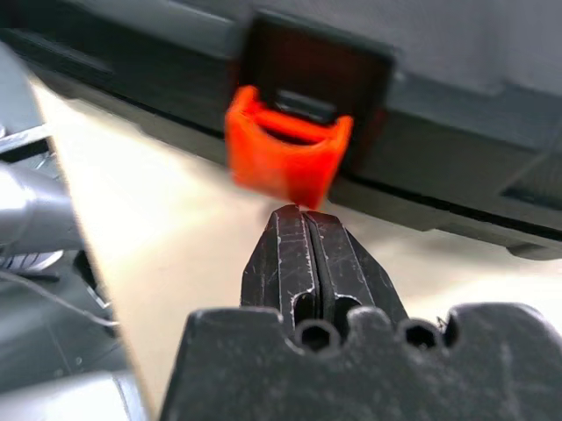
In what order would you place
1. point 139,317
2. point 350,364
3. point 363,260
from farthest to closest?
point 139,317 > point 363,260 > point 350,364

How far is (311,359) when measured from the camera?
4.8 cm

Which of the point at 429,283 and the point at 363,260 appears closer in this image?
the point at 363,260

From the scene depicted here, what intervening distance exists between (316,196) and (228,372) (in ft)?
0.17

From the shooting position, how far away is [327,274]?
0.07m

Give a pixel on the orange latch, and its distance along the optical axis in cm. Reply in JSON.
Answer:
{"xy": [288, 158], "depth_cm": 7.6}

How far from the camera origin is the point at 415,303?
0.12 m

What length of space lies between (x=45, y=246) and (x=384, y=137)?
1.434 feet

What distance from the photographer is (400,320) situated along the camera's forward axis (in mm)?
61

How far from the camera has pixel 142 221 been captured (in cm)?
12.8

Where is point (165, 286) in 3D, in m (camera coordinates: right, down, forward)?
(-0.039, 0.027, 0.120)

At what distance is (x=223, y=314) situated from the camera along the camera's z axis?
0.06 metres

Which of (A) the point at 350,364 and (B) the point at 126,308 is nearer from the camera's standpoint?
(A) the point at 350,364

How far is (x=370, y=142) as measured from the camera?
0.275 feet

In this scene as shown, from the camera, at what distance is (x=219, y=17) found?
0.07m

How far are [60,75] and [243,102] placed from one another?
0.07m

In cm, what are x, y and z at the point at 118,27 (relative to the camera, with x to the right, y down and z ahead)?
(-3.6, -4.1, 7.8)

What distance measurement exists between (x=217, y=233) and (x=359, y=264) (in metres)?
0.07
